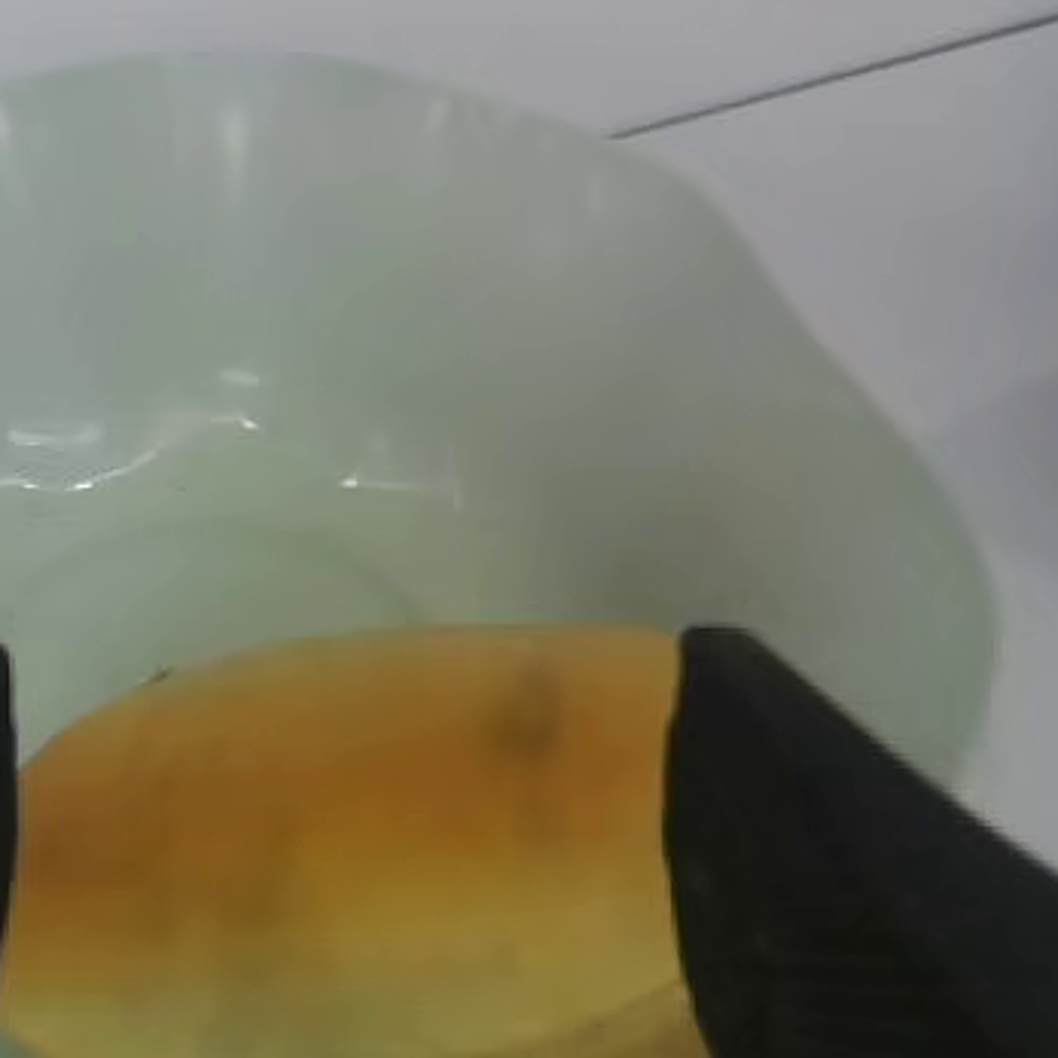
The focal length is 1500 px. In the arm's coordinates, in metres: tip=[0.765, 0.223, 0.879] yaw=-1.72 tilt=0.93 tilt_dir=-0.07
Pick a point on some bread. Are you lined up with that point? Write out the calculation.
Bread: pixel (339, 885)
Going straight down, the gripper lands at: (380, 886)
Error right in the picture ~ -0.004 m
Error up in the picture ~ 0.001 m
Picture right, in the arm's axes = (cos(yaw), sin(yaw)) = (cos(-1.72), sin(-1.72)) = (-0.149, -0.989)
Picture up, in the arm's axes = (-sin(yaw), cos(yaw)) = (0.989, -0.149)
Move = error right * picture right + error up * picture up = -0.004 * (-0.149, -0.989) + 0.001 * (0.989, -0.149) = (0.002, 0.004) m
New position = tip + move = (0.765, 0.223) + (0.002, 0.004) = (0.767, 0.227) m
Length of the move = sqrt(0.002**2 + 0.004**2) = 0.004 m
Lined up (within 0.02 m)? 0.004 < 0.02, so yes
